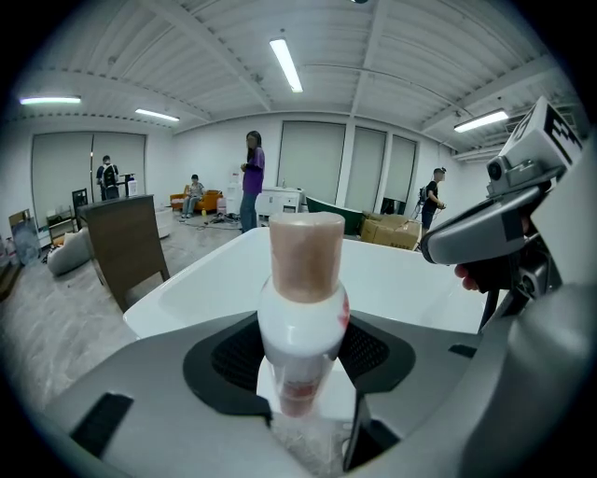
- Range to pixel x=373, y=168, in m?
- Approximately 2.94 metres
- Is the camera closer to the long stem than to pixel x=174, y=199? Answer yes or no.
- Not visible
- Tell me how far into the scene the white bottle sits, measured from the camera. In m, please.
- Approximately 0.06 metres
